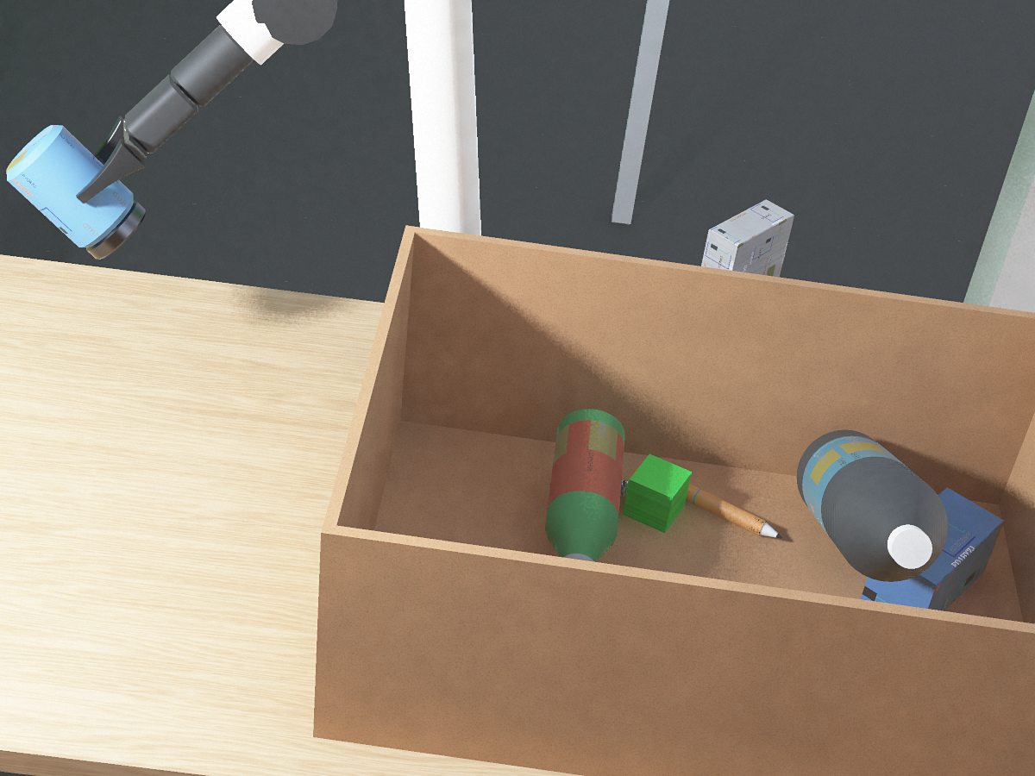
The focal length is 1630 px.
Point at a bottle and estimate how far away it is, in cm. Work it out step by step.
Location: (586, 485)
Endpoints: (551, 480), (620, 488)
Size in pixels = √((620 − 551)² + (488 − 480)²) = 69 px
Real size ≈ 6.1 cm
Depth = focal length × real size ÷ size in pixels = 1630 × 6.1 ÷ 69 = 144.1 cm
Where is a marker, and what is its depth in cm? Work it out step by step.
Location: (730, 512)
Endpoints: (687, 491), (781, 537)
Size in pixels = √((781 − 687)² + (537 − 491)²) = 105 px
Real size ≈ 9.6 cm
Depth = focal length × real size ÷ size in pixels = 1630 × 9.6 ÷ 105 = 149.0 cm
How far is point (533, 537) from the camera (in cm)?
146.3
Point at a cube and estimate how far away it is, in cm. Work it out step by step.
Location: (656, 493)
Endpoints: (643, 524), (670, 462)
Size in pixels = √((670 − 643)² + (524 − 462)²) = 68 px
Real size ≈ 6.2 cm
Depth = focal length × real size ÷ size in pixels = 1630 × 6.2 ÷ 68 = 148.6 cm
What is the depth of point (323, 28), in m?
1.422
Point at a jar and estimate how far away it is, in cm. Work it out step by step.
Location: (59, 185)
Endpoints: (26, 144), (125, 240)
Size in pixels = √((125 − 26)² + (240 − 144)²) = 138 px
Real size ≈ 11.7 cm
Depth = focal length × real size ÷ size in pixels = 1630 × 11.7 ÷ 138 = 138.2 cm
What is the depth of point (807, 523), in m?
1.515
